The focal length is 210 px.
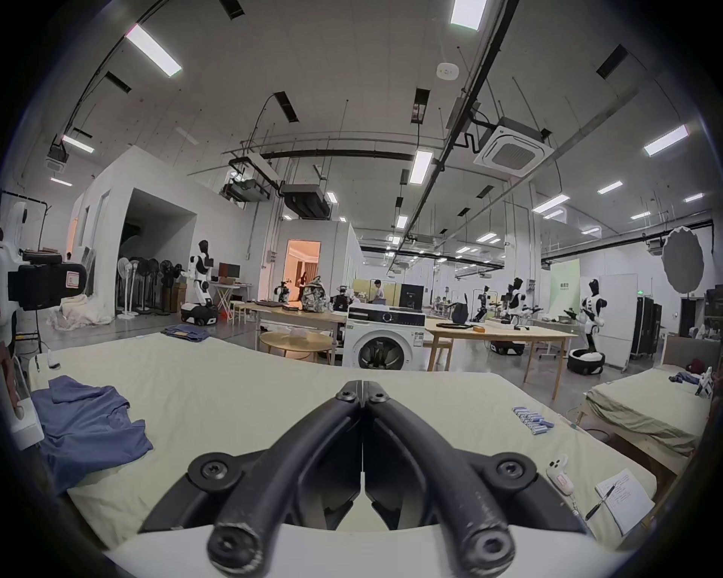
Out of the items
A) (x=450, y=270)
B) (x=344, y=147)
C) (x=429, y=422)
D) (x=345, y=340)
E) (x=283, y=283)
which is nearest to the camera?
(x=429, y=422)

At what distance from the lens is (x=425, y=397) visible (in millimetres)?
781

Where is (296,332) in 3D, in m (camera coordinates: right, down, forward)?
(-0.664, 0.437, 2.085)

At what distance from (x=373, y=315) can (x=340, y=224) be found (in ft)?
18.660

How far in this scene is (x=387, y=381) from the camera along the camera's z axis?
950 mm

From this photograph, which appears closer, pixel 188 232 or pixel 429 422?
pixel 429 422

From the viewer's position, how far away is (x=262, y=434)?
1.475 ft

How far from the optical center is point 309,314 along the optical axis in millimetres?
1750

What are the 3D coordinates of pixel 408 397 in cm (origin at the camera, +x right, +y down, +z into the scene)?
(19.0, 43.9, 78.6)

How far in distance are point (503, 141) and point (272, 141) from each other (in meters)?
6.157

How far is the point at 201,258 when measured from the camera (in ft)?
10.531

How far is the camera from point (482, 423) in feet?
1.857

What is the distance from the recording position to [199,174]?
17.798ft

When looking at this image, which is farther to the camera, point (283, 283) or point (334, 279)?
point (334, 279)

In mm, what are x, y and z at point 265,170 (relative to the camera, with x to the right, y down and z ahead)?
(-2172, -2698, 4065)

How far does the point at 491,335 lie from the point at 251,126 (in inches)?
289.64

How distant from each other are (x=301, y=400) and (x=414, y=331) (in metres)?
1.067

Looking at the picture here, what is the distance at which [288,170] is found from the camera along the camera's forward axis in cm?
597.6

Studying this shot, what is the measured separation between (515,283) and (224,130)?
883.8 cm

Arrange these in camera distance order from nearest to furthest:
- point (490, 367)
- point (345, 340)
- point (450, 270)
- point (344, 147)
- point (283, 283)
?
point (345, 340), point (490, 367), point (283, 283), point (344, 147), point (450, 270)

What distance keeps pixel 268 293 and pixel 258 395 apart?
6433mm

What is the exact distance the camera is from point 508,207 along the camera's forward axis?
582.8 cm
